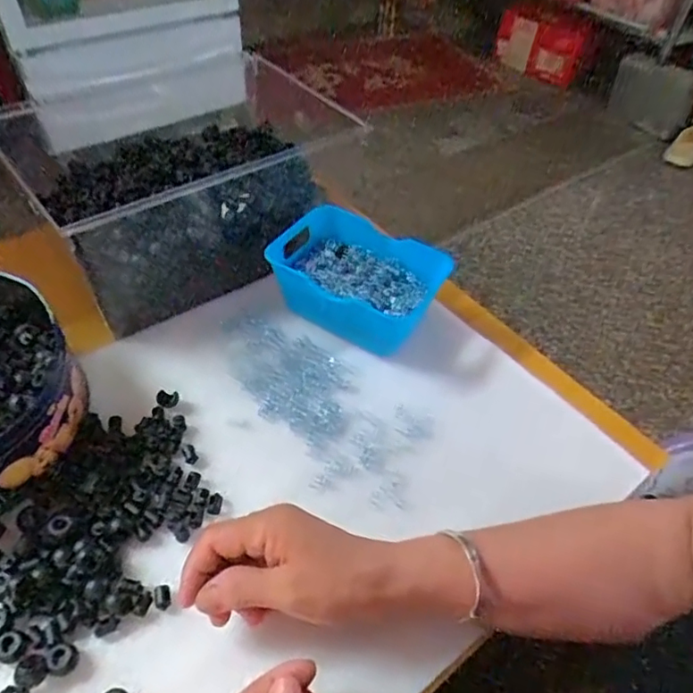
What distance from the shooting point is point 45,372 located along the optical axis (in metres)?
0.423

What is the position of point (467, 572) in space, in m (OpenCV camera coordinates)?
(0.074, 0.138, 0.343)

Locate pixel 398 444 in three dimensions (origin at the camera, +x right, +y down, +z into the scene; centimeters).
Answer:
(4.3, 8.0, 46.2)

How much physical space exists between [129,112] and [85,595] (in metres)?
1.413

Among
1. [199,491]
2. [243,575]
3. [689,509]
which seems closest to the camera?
[243,575]

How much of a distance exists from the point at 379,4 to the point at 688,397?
1.124 m

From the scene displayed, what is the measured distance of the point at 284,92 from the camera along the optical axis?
23.89 inches

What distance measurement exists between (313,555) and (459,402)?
21.6cm

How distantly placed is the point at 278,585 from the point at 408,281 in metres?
0.307

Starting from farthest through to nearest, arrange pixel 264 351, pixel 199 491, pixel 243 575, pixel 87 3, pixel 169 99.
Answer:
pixel 169 99, pixel 87 3, pixel 264 351, pixel 199 491, pixel 243 575

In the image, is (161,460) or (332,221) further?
(332,221)

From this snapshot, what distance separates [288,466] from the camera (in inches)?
17.24

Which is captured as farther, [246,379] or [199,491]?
[246,379]

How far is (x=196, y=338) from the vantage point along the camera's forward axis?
513mm

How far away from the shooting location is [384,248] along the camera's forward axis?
0.551 metres

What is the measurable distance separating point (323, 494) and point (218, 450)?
0.091 metres

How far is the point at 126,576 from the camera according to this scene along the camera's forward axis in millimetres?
376

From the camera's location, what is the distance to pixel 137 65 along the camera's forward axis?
1.407 metres

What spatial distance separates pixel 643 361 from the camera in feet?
4.030

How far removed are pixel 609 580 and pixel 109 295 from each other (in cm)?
44.0

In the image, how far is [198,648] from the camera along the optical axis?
0.349 m

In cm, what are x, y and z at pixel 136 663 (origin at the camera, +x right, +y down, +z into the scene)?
(-12.9, 19.4, 34.5)

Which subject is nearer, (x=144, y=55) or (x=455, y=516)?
(x=455, y=516)
